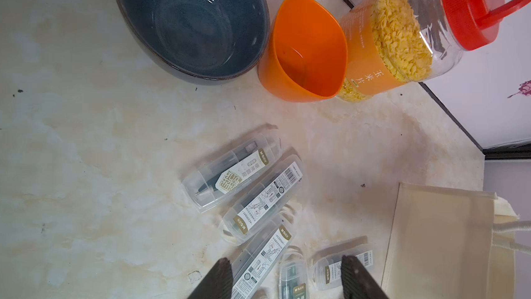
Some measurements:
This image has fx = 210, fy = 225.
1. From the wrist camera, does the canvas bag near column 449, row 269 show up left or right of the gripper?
right
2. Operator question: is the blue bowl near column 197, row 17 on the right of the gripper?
no
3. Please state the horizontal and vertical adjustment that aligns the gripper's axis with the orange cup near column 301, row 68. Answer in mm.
right by 28 mm / up by 49 mm
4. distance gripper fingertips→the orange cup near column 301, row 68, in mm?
~296 mm
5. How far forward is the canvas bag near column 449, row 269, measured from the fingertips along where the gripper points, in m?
~0.157 m
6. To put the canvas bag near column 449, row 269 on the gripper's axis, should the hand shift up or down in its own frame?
down
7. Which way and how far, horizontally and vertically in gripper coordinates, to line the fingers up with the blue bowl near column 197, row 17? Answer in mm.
left by 102 mm / up by 110 mm
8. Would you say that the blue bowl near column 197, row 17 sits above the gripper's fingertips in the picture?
yes
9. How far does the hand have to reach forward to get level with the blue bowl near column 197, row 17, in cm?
~22.7 cm
